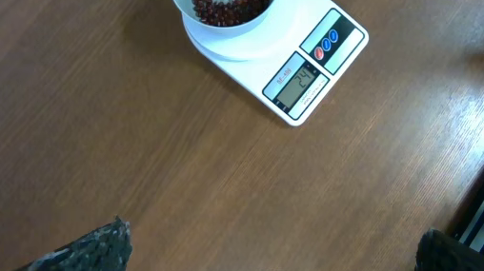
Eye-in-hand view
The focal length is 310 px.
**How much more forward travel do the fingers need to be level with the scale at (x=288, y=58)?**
Approx. 30.9 cm

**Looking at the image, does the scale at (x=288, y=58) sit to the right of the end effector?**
Yes

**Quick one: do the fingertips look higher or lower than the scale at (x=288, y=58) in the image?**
Lower

